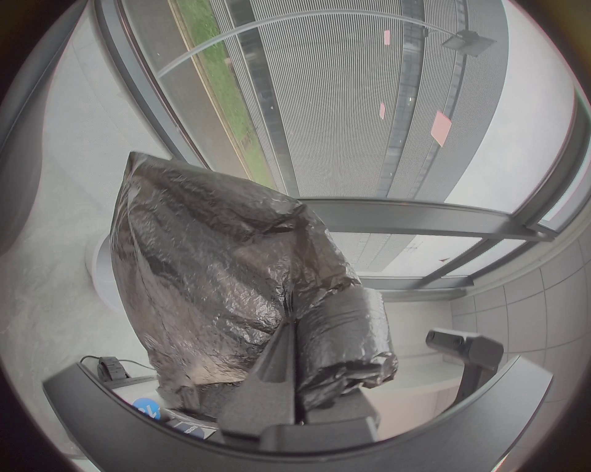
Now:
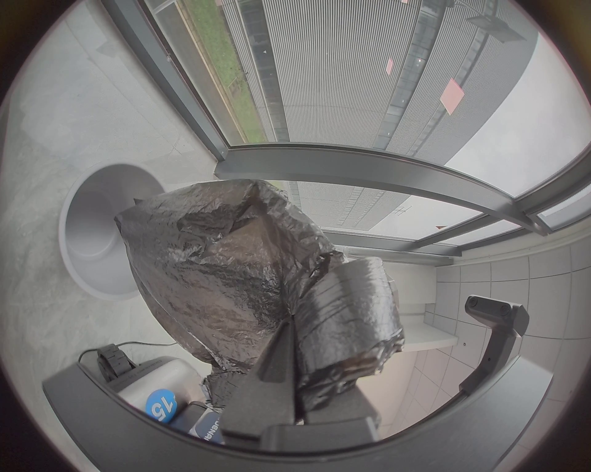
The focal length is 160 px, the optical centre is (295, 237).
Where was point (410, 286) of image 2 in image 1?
[424, 325]
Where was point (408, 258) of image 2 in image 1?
[419, 296]
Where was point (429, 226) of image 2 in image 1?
[435, 261]
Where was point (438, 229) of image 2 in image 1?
[442, 262]
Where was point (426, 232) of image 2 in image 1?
[432, 268]
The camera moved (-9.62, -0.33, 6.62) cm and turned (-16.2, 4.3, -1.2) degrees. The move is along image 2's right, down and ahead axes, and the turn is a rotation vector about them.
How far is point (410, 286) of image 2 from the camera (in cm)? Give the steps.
In image 1: (424, 325)
Lens distortion: too large to triangulate
Depth by eye ≈ 230.1 cm
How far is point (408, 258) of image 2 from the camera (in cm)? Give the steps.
In image 1: (419, 296)
Lens distortion: too large to triangulate
Depth by eye ≈ 226.8 cm
